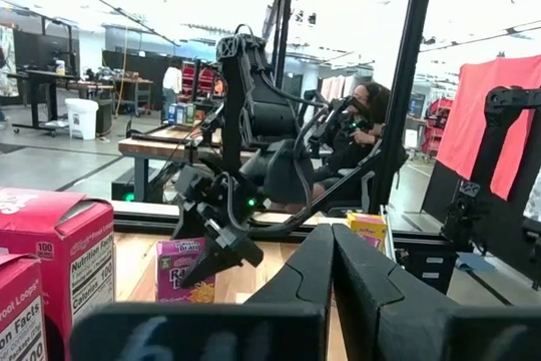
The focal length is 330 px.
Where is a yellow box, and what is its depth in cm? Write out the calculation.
Pixel: (368, 226)
Edge pixels: (352, 213), (385, 237)
Apparent size = √((385 - 352)² + (237 - 213)²) = 41 px
Real size ≈ 7.9 cm
Distance = focal length × real size / apparent size = 330 × 7.9 / 41 = 63.6 cm
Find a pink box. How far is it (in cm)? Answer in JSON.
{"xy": [178, 252], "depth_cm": 41.3}
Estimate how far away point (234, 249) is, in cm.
37.2
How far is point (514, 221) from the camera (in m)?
2.985
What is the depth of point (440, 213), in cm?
372.5
